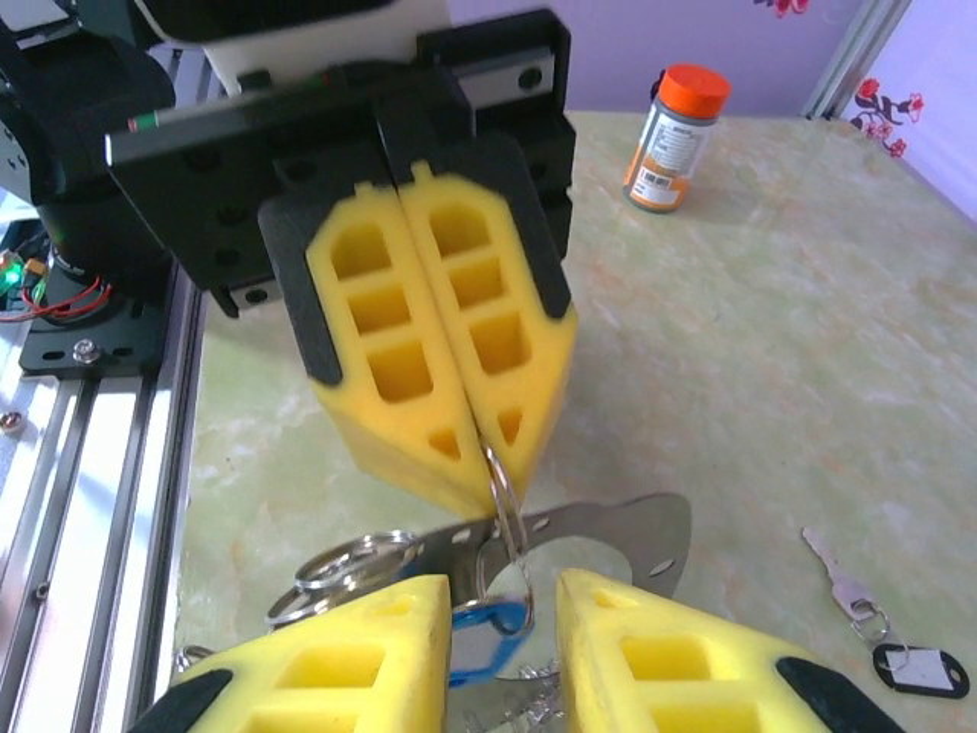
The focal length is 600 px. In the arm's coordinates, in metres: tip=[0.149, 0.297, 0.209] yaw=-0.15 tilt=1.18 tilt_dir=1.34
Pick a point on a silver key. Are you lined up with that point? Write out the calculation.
Silver key: at (849, 594)
Where the gripper would land if it went straight down: below the image
Error right in the image ≈ 0.220 m
Error up in the image ≈ 0.083 m
Image right, in the arm's axes = (cos(yaw), sin(yaw)) = (cos(-0.15), sin(-0.15)) = (0.989, -0.149)
Image up, in the arm's axes = (-sin(yaw), cos(yaw)) = (0.149, 0.989)
Move = error right · image right + error up · image up = 0.220 · (0.989, -0.149) + 0.083 · (0.149, 0.989) = (0.230, 0.049) m
New position = tip + move = (0.149, 0.297) + (0.230, 0.049) = (0.379, 0.346) m
Distance to move = √(0.230² + 0.049²) = 0.235 m
Lined up (within 0.02 m)? 0.235 ≥ 0.02, so no
